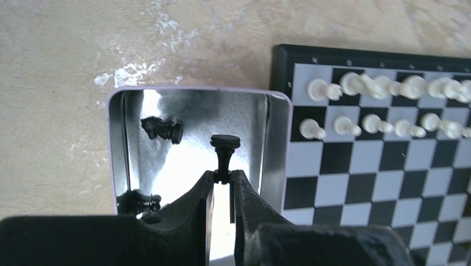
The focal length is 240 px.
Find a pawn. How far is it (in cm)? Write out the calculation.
Pixel: (311, 131)
Edges: (305, 137), (318, 124)
Size in pixels = √((318 - 305)² + (137 - 124)²) = 18 px
Physical size ≈ 1.5 cm
Distance = focal length · physical size / size in pixels = 240 · 1.5 / 18 = 20.0 cm
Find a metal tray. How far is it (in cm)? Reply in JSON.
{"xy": [159, 167], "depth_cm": 19.8}
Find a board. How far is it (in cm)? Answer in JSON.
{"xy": [378, 178], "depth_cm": 23.1}
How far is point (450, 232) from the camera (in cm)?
27.5
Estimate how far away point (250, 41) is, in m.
0.19
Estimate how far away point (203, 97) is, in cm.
19.0
